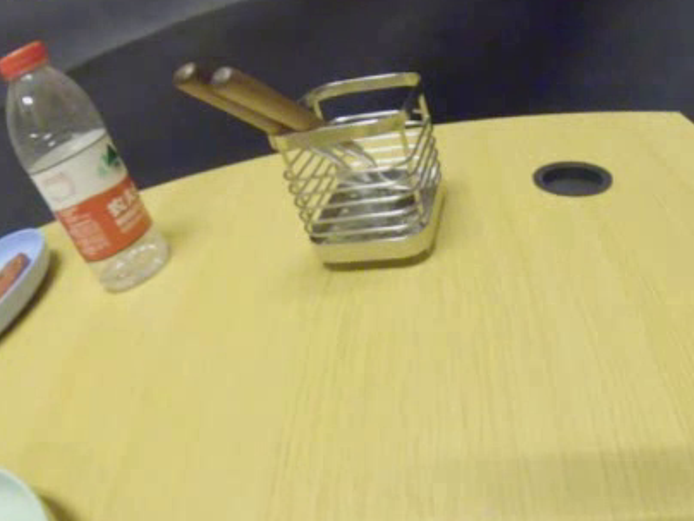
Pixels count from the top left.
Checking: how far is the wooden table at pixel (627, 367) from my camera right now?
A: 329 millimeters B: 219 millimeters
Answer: B
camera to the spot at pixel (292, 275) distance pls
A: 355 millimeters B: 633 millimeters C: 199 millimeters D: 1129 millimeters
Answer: A
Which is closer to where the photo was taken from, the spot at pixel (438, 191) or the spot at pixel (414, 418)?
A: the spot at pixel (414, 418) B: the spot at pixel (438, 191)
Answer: A
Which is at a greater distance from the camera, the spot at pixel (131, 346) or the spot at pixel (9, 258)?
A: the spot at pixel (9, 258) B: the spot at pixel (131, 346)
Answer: A
